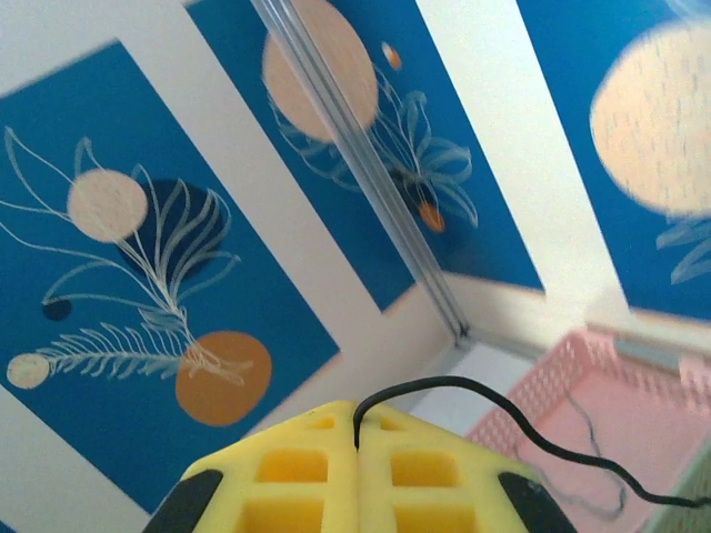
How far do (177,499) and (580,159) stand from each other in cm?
50.4

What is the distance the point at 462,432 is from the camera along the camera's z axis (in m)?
0.682

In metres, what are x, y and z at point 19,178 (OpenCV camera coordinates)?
(-0.449, -0.119, 0.581)

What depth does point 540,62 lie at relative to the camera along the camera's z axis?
1.401 feet

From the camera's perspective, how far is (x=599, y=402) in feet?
1.950

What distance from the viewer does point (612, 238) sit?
0.493 meters

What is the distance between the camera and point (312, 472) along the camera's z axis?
73mm

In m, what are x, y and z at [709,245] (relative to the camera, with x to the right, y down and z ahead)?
(0.338, -0.020, 0.410)

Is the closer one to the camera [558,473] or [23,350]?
[558,473]

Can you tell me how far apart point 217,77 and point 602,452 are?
75.6 cm

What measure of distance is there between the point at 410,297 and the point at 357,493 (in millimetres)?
835

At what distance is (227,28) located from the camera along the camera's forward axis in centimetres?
67.8

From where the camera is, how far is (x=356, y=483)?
2.44 inches

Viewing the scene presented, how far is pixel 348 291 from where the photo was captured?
0.822 meters

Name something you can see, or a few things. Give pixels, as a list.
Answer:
- thin black cable (467,386)

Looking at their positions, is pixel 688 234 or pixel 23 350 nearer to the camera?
pixel 688 234

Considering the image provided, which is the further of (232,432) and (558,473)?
(232,432)

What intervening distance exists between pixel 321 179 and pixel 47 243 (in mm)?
427
